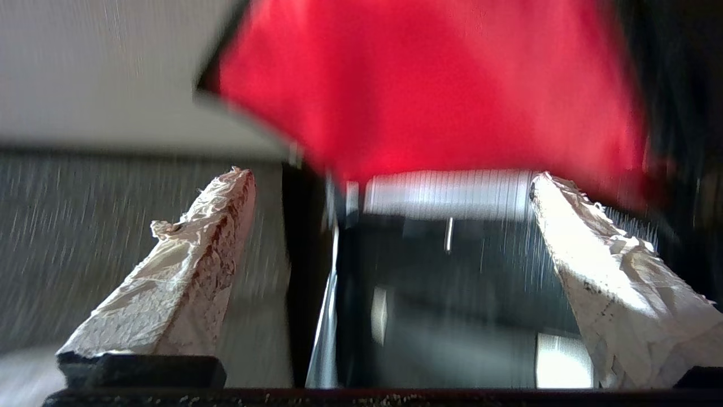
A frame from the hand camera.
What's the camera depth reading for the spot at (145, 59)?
30.0 cm

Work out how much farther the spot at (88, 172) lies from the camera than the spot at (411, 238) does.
24.6 cm

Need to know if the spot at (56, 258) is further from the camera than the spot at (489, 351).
Yep

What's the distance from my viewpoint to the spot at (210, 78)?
32.6 cm

